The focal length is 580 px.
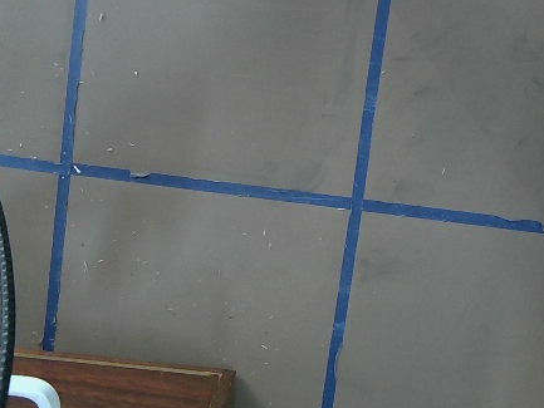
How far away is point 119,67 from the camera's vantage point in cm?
47.9

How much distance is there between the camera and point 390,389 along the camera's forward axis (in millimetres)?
488

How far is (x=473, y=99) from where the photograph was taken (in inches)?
18.49

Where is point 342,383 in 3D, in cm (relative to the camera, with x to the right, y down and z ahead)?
(5.9, 15.2, 48.9)

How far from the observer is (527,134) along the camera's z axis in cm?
47.0

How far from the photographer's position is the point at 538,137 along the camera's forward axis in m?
0.470

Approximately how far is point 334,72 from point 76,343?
31.5 cm

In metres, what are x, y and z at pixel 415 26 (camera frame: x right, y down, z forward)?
(0.114, -0.141, 0.468)

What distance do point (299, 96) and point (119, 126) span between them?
0.149 meters

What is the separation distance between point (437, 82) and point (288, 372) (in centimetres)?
26.9

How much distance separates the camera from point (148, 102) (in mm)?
480

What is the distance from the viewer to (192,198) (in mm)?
484

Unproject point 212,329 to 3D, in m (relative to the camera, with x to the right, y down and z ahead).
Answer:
(-0.050, 0.106, 0.491)

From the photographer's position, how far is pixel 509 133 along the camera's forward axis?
1.543ft

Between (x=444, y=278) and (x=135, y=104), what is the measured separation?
0.956ft

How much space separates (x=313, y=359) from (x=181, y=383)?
111mm

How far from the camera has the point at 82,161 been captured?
48.6 cm

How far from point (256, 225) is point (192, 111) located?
0.352 feet
